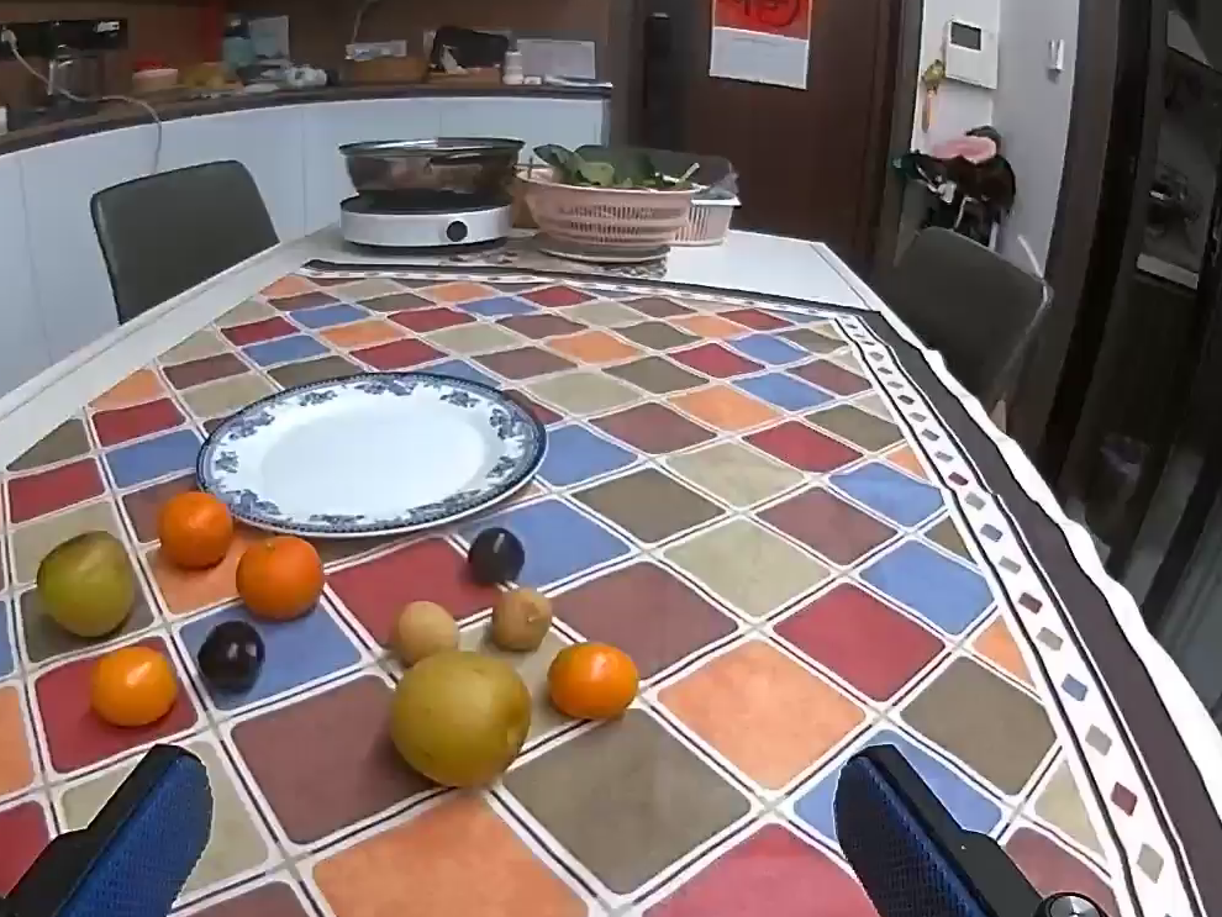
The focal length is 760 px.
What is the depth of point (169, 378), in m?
0.592
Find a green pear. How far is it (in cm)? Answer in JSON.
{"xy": [84, 585], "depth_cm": 29.8}
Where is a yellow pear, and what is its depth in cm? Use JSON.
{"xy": [461, 718], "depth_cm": 23.9}
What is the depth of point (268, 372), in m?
0.599
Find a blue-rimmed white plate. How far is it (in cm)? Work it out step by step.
Pixel: (374, 453)
Opposite edges: (195, 462), (545, 448)
Apparent span = √((545 − 195)² + (462 − 448)²) = 350 px
True span ≈ 21.6 cm
Distance from the camera = focal length × true span / apparent span = 760 × 21.6 / 350 = 46.9 cm
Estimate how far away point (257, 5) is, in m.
2.004
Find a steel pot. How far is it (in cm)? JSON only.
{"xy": [431, 167], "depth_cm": 89.0}
